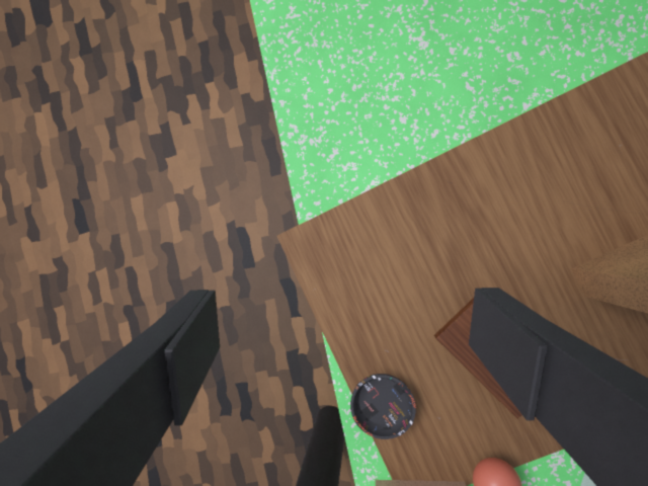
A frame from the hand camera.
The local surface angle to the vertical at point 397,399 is 90 deg.
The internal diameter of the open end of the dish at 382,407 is 5.9 cm.
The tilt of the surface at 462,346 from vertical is 90 deg.
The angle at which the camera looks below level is 83 deg.
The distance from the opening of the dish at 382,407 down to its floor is 1.3 cm.
